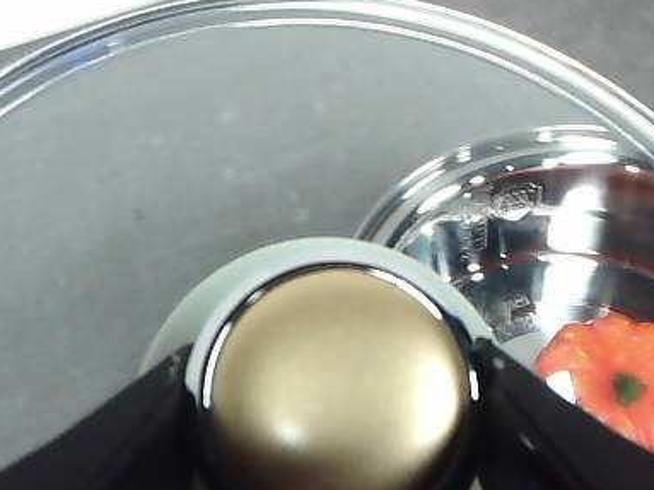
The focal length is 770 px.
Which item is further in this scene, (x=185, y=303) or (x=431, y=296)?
(x=185, y=303)

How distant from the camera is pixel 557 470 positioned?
0.090m

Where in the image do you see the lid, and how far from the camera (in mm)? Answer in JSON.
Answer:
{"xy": [86, 227], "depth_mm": 609}

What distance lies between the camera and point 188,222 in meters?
0.598

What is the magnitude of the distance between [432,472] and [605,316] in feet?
1.085

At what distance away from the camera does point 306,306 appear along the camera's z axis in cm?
11.1

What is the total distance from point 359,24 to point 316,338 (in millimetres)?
113

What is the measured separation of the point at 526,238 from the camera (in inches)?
16.90

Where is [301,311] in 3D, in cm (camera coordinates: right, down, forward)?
(-0.4, 1.0, 11.1)

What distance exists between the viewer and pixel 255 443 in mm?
105

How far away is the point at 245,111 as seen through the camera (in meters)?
0.667

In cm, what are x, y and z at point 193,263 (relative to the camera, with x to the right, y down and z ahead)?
(-9.8, 1.4, 57.1)

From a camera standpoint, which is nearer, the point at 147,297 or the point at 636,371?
the point at 636,371

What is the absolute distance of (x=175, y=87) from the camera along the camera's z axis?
2.302ft

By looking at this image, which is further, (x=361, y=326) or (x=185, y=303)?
(x=185, y=303)

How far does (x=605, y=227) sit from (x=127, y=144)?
41.3 centimetres

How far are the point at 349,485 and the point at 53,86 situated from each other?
4.88 inches

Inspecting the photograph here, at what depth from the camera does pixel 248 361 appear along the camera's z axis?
0.109 meters
